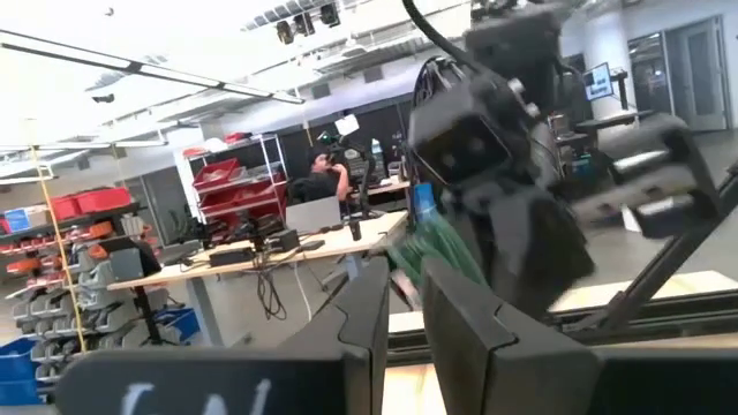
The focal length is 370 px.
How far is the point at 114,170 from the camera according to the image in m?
4.837

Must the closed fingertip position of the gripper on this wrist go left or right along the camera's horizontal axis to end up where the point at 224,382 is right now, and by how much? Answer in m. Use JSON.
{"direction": "left", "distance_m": 0.024}

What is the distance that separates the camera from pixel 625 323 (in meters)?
0.491

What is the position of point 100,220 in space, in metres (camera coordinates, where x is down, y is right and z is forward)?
(0.065, -1.762, 2.402)

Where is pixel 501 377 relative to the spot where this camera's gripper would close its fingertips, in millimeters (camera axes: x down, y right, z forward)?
(6, 10, -53)

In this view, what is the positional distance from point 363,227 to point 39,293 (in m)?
2.366

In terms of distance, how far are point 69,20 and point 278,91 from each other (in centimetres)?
225.1

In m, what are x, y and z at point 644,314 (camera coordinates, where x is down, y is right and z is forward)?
(0.142, 0.373, 0.506)

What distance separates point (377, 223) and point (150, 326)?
5.969 ft

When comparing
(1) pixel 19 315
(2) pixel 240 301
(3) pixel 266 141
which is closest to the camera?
(1) pixel 19 315

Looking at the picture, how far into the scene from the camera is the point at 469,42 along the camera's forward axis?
0.233m

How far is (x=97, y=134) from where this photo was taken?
4776 mm

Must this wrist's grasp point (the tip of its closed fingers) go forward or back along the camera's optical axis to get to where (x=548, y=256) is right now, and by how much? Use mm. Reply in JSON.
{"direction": "forward", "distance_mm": 68}

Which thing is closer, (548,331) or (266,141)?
(548,331)

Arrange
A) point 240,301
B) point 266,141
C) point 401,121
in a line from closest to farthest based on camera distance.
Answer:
point 240,301
point 401,121
point 266,141

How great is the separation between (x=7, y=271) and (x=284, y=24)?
10.457ft

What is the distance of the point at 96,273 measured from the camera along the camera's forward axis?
2.281 meters

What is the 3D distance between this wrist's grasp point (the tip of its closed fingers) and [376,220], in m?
2.091

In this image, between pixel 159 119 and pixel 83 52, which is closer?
pixel 83 52

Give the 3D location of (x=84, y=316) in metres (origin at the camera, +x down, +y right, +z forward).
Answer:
(0.681, -1.851, 2.379)

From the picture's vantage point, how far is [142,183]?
488.3 cm

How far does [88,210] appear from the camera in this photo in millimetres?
2337

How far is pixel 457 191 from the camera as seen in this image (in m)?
0.215

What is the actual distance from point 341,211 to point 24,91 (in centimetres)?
377.7

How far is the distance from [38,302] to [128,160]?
112.36 inches

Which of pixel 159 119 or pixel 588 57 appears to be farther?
pixel 159 119

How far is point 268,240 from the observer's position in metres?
2.047
